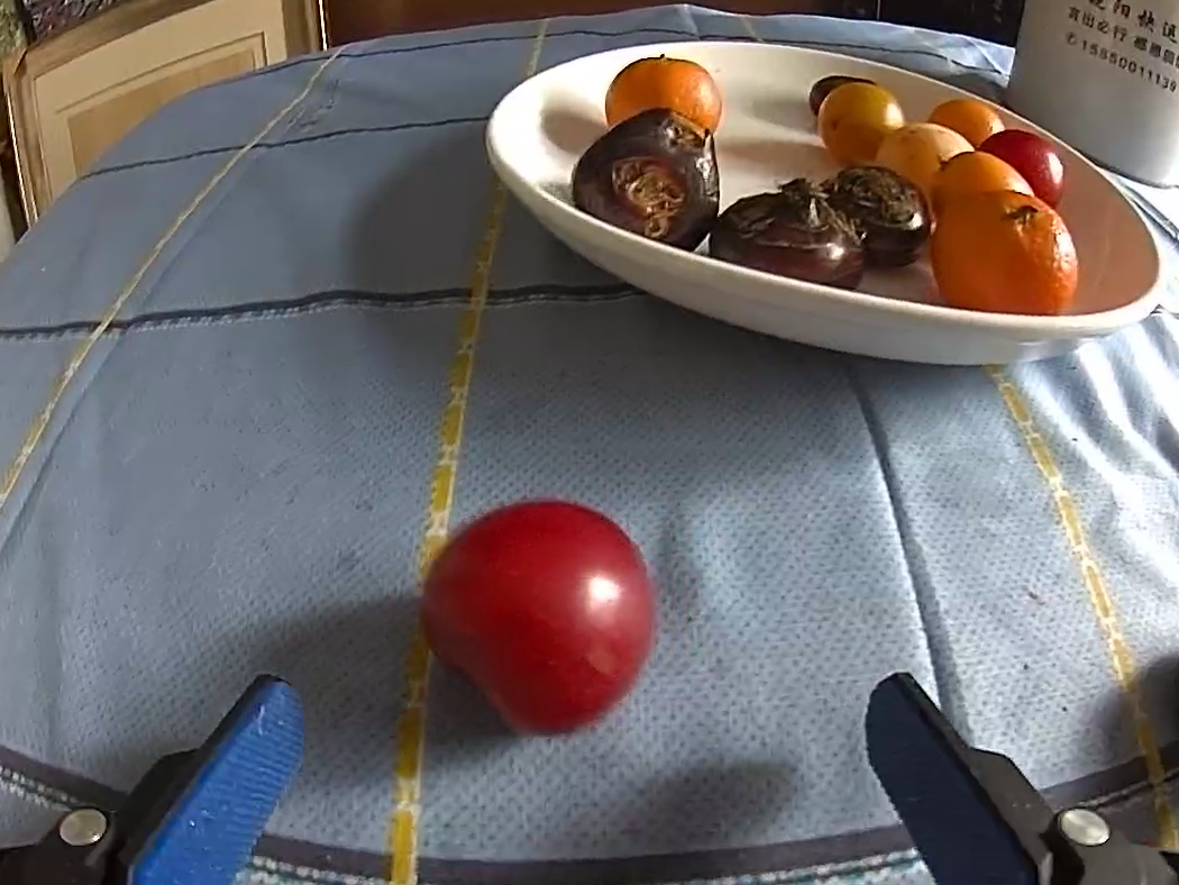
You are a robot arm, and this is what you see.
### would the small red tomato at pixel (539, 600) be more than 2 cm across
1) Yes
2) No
1) Yes

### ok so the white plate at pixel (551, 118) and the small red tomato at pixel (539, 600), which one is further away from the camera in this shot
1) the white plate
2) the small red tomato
1) the white plate

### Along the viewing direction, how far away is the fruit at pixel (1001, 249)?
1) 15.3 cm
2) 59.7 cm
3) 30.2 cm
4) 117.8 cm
1) 15.3 cm

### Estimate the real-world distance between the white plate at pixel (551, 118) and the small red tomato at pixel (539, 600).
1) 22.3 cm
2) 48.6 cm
1) 22.3 cm

